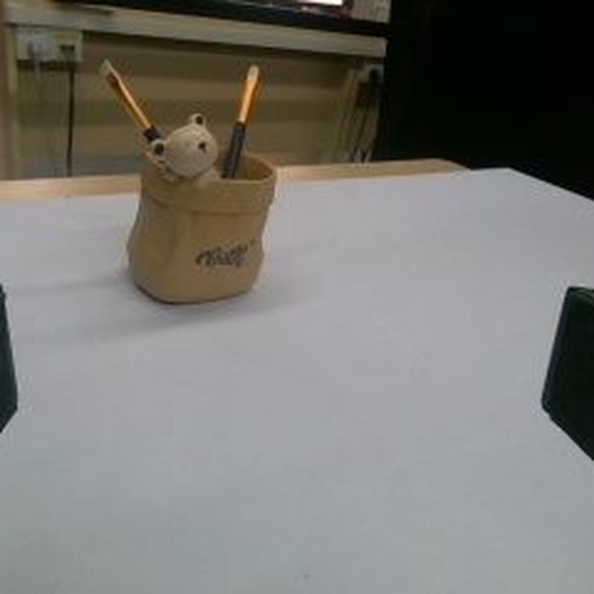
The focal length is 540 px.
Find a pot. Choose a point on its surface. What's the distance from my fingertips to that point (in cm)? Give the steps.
Where the fingertips would meet: pixel (269, 306), depth: about 11.2 cm
Pot: pixel (199, 228), depth: about 29.4 cm
Forward = object depth - fingertip depth = 29.4 - 11.2 = 18.2 cm
Right of the fingertips: about -2.2 cm
Down from the fingertips: about -3.9 cm
Distance = sqrt(forward^2 + right^2 + down^2) = sqrt(18.2^2 + (-2.2)^2 + (-3.9)^2) = 18.7 cm
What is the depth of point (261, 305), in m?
0.335
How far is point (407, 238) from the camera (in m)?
0.461
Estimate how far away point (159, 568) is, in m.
0.179
